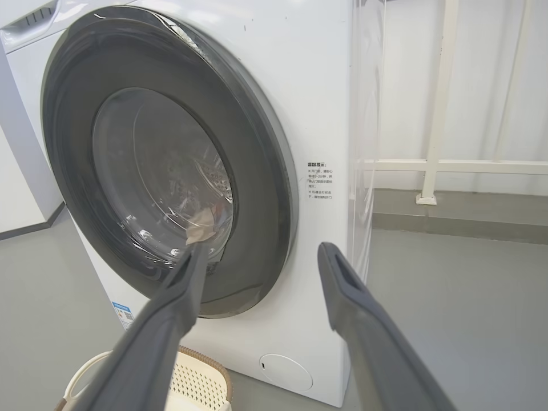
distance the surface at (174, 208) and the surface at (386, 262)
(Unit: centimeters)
Approximately 68.2 cm.
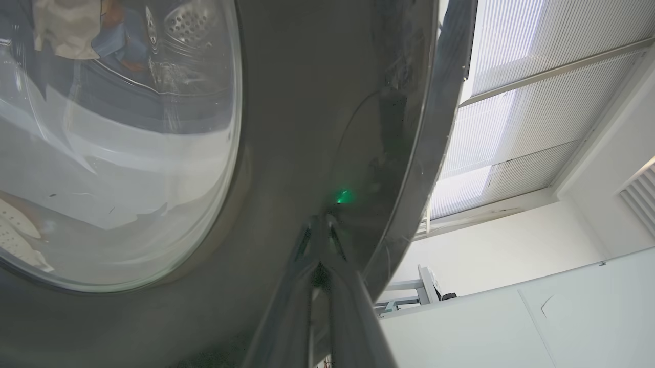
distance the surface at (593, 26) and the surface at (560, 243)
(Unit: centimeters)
Approximately 127.8 cm.
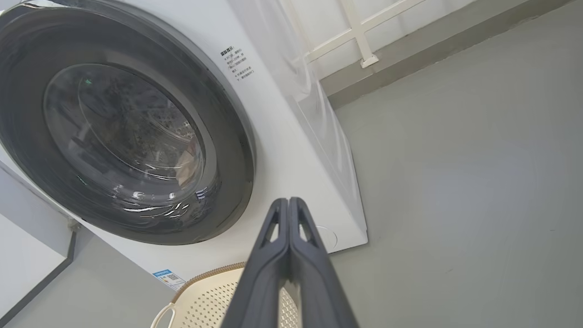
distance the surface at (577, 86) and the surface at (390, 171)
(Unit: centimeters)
Approximately 46.6 cm.
